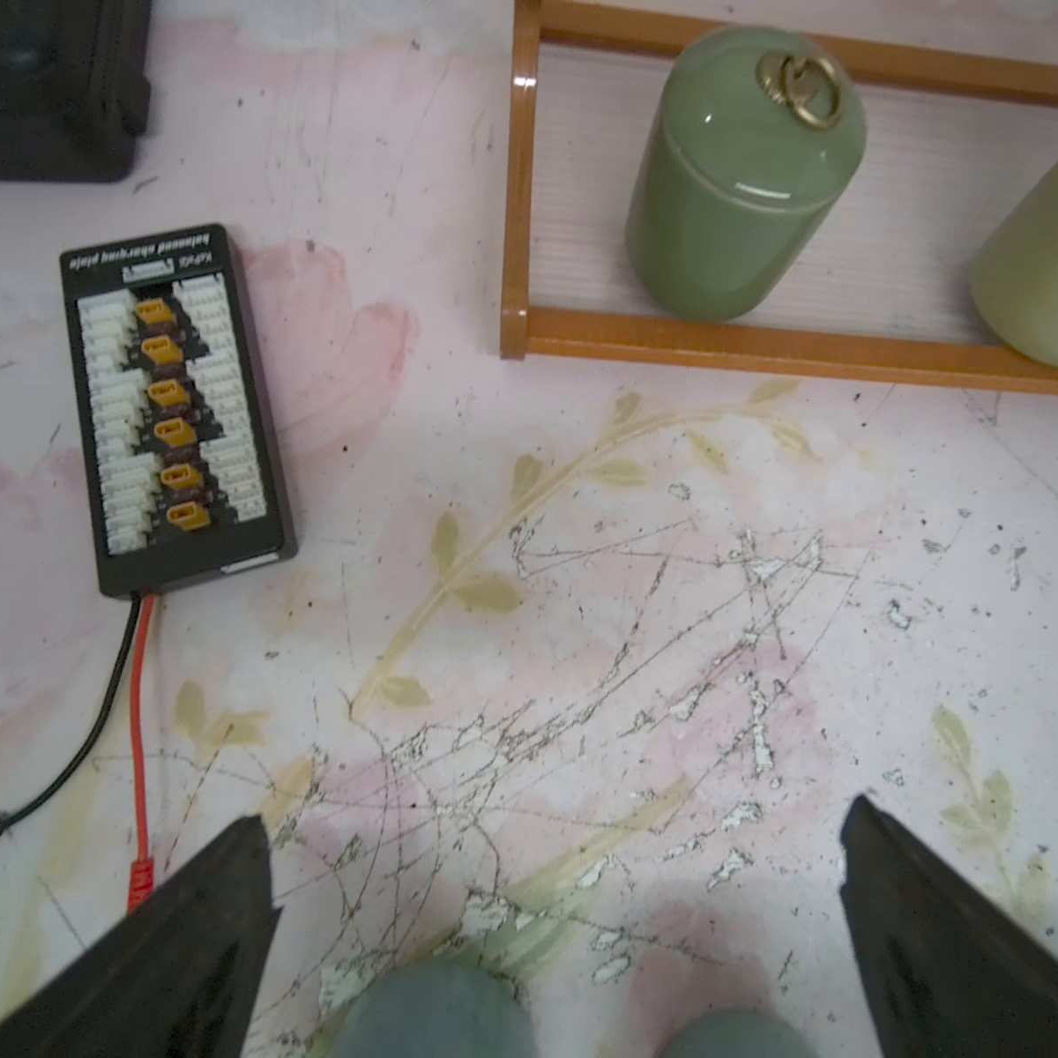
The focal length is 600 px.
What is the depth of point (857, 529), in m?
0.28
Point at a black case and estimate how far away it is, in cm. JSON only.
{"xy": [5, 90], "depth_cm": 22.9}
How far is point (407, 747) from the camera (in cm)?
23.5
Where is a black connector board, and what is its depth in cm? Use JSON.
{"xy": [176, 424], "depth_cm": 23.5}
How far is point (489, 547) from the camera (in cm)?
25.8
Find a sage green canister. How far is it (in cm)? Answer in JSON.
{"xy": [758, 137], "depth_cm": 19.8}
